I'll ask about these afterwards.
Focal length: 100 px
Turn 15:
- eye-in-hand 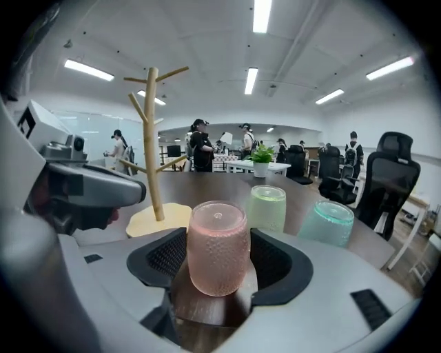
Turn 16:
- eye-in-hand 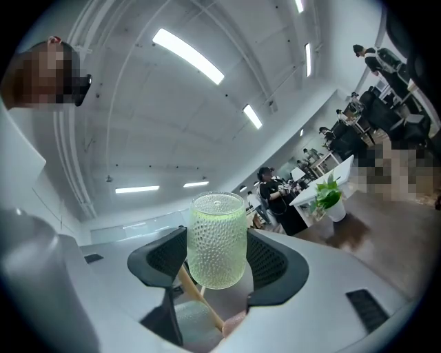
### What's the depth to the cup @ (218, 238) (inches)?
The cup @ (218, 238) has a depth from the camera of 3.1 in.

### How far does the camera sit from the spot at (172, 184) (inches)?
Seen from the camera, the spot at (172, 184) lies at a depth of 177.9 in.

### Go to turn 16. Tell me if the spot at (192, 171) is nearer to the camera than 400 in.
yes

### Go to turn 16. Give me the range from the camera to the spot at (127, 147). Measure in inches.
The camera sees the spot at (127, 147) at a depth of 84.9 in.

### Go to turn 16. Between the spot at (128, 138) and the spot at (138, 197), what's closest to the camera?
Comparing the spot at (128, 138) and the spot at (138, 197), the smaller distance from the camera belongs to the spot at (128, 138).

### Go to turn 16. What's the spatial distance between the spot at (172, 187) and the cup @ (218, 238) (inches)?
From the spot at (172, 187) to the cup @ (218, 238) it is 193.6 in.

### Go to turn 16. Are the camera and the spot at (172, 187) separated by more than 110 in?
yes

